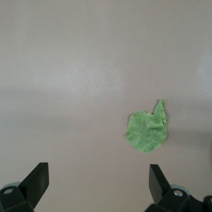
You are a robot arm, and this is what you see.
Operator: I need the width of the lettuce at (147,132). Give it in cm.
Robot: 12.2 cm
